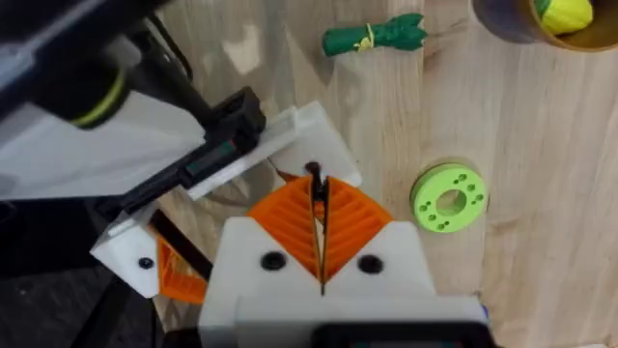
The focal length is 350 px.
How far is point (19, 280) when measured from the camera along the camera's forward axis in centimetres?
138.7

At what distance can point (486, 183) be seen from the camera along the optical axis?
43.9 cm

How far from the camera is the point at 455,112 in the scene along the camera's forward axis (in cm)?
39.8

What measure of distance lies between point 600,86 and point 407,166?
9.15 inches

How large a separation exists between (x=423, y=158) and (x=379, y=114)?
7.9cm

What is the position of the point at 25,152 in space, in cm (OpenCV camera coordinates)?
(-8.8, -0.5, 10.9)

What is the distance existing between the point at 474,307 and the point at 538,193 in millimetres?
428

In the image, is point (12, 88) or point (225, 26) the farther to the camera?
point (225, 26)

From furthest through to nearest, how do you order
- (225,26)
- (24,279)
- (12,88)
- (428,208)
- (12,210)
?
1. (24,279)
2. (12,210)
3. (428,208)
4. (225,26)
5. (12,88)

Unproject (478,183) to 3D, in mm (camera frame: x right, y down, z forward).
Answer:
(193, 17, 414)

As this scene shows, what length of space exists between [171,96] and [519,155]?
40.4cm

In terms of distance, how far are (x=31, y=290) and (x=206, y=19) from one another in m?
1.615

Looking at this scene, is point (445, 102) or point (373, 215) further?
point (445, 102)

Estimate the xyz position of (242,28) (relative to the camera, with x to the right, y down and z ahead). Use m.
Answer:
(-0.069, -0.136, 0.343)

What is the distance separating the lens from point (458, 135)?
0.409 meters

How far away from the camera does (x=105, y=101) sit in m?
0.083

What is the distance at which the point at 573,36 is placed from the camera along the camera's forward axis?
31.4 centimetres

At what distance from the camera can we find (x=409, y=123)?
1.306 feet

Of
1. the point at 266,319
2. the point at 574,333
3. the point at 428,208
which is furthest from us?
the point at 574,333

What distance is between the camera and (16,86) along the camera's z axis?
0.066 metres

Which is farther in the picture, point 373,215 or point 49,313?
point 49,313

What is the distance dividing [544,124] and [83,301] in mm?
1714

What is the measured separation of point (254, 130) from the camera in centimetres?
19.1
